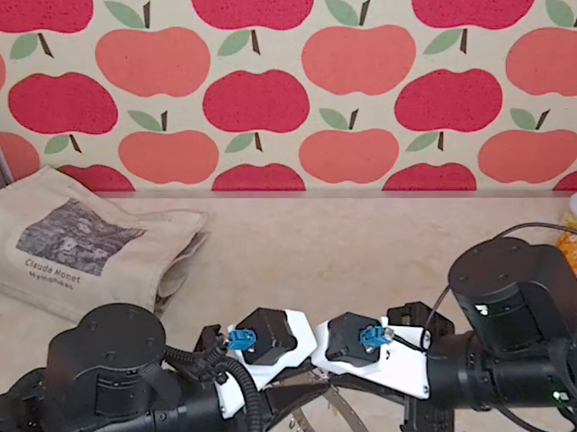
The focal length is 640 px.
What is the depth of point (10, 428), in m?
0.422
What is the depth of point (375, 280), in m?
1.110
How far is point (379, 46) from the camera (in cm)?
104.8
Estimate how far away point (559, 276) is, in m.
0.387
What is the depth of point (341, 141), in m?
1.187
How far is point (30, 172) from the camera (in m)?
1.201
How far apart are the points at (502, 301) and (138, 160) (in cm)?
95.2
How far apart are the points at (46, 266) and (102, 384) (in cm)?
69.0
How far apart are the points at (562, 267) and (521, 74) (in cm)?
80.3
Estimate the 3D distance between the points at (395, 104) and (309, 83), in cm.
15.8
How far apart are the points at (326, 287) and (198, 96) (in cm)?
40.0
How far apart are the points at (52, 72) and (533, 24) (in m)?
0.791
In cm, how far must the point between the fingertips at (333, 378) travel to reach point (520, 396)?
17.2
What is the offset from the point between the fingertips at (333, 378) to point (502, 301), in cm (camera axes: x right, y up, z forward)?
8.8, 8.1, -17.3
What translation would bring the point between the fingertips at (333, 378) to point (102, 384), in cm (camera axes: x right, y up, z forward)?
-15.9, 2.9, -16.6
